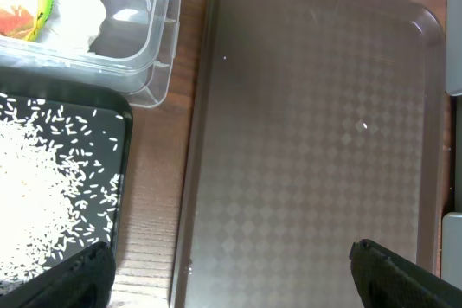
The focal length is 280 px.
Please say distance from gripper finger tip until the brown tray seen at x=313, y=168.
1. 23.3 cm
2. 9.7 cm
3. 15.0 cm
1.
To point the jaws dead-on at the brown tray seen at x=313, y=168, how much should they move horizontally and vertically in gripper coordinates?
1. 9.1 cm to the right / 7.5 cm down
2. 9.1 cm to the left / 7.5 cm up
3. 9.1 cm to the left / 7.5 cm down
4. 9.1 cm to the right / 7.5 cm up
1.
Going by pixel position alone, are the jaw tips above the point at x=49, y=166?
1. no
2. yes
1.
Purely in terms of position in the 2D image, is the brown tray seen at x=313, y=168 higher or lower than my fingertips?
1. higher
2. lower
1.
